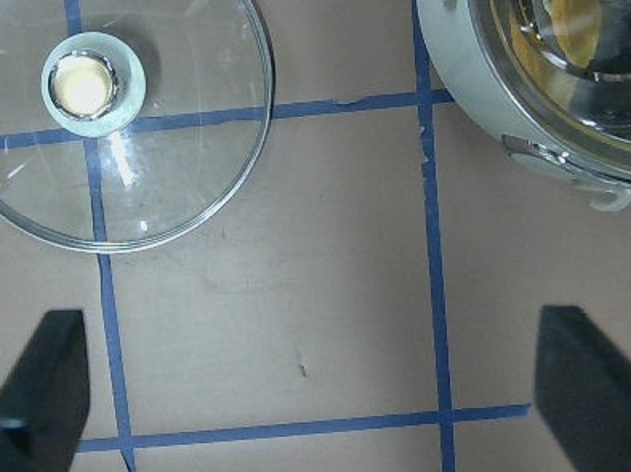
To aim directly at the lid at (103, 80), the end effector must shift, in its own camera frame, up.
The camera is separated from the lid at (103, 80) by 46 centimeters.
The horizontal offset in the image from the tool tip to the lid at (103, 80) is 11 centimeters to the left.
